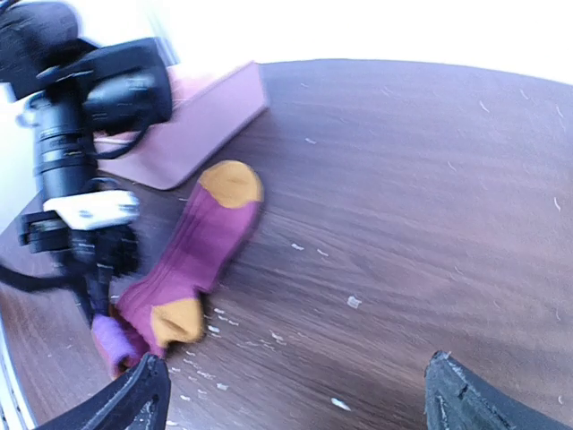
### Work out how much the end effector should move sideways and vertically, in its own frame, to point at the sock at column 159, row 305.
104 millimeters to the left and 65 millimeters down

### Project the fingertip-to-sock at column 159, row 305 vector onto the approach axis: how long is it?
around 105 millimeters

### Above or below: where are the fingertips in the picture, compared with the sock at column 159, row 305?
below

